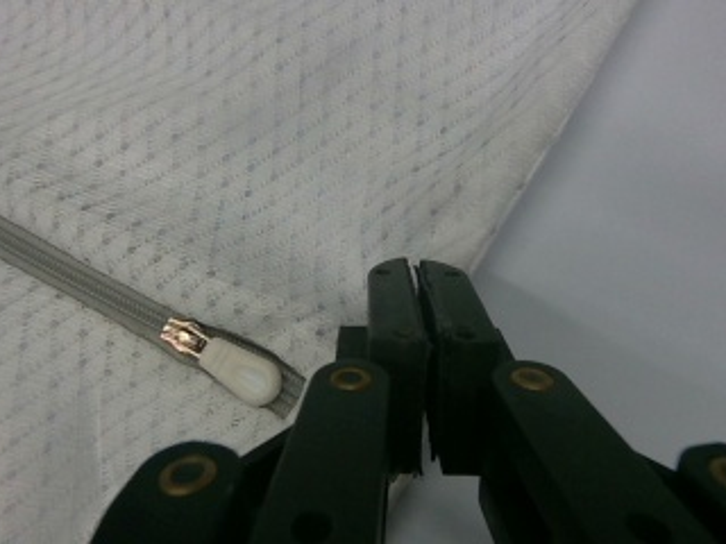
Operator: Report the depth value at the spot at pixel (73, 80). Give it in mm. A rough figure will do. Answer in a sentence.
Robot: It's 172mm away.
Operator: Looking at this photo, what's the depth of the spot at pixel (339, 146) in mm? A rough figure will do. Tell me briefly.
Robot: About 154mm from the camera.
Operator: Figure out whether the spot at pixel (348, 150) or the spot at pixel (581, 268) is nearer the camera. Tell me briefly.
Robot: The spot at pixel (581, 268).
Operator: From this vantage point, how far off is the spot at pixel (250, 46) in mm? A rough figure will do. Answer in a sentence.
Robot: The depth is 160mm.
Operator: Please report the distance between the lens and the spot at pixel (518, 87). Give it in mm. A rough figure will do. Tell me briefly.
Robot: 145mm, roughly.
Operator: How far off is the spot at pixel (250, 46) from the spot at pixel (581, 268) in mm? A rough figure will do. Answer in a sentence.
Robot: The distance is about 122mm.
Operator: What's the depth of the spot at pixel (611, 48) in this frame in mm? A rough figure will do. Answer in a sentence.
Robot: Its depth is about 138mm.
